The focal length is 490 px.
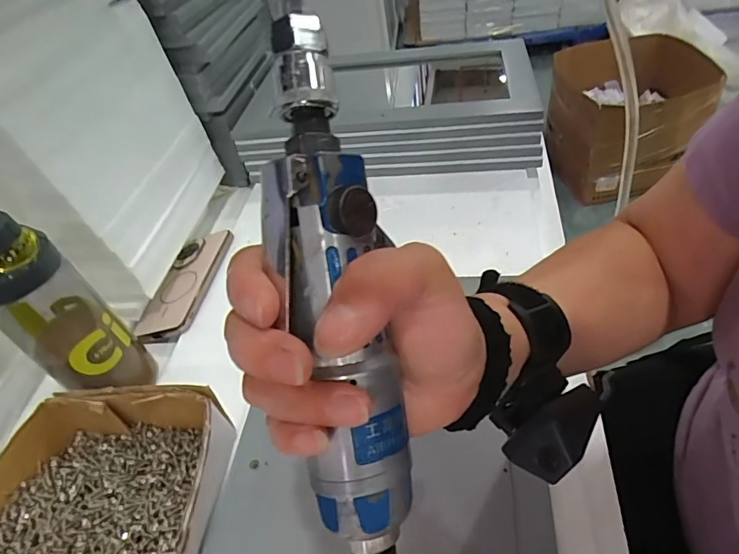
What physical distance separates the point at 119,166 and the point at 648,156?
1.767 metres

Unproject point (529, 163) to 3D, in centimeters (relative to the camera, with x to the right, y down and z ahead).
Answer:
(22.9, -16.1, 67.6)

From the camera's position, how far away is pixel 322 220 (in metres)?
0.172

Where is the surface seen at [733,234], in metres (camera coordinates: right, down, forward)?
(0.208, -0.024, 0.261)

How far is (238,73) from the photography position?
2.447ft

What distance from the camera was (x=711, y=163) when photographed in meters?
0.259

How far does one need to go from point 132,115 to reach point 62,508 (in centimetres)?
46.6

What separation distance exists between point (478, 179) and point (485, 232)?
13.4 cm

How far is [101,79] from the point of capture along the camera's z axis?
1.979ft

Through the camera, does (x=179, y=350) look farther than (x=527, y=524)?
Yes

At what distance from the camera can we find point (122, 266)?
546mm

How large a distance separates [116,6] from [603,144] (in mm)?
1661

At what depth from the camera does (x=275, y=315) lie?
0.164 m

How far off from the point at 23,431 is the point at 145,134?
398mm

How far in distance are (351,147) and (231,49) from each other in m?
0.219

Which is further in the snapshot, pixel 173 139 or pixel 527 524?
pixel 173 139

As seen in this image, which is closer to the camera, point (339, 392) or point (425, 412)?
point (339, 392)

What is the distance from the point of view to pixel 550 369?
249 mm

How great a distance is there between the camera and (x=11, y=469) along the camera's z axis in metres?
0.422

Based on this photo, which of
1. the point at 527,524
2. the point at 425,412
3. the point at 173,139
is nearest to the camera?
the point at 425,412

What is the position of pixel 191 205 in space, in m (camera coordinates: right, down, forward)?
(-0.260, -0.106, 0.745)

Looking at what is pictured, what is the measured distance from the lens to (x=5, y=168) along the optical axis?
17.76 inches

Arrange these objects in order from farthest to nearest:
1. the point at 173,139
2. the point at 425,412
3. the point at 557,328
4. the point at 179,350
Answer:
the point at 173,139, the point at 179,350, the point at 557,328, the point at 425,412
